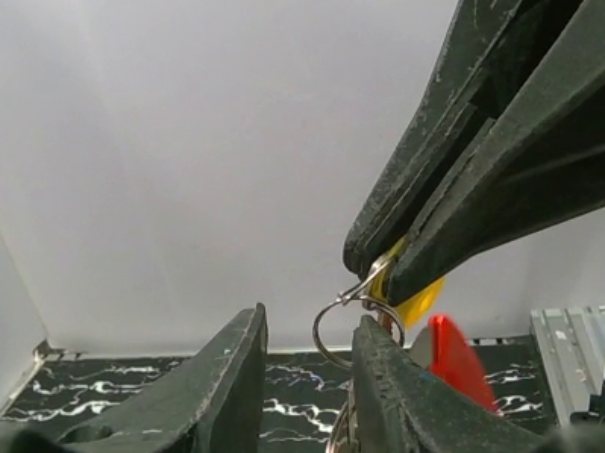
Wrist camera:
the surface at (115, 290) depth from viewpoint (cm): 88.1
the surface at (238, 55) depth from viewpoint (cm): 67.8
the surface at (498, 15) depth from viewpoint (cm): 13.2
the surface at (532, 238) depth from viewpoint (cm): 74.0
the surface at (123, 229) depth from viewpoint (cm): 82.4
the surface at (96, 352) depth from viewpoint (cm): 94.2
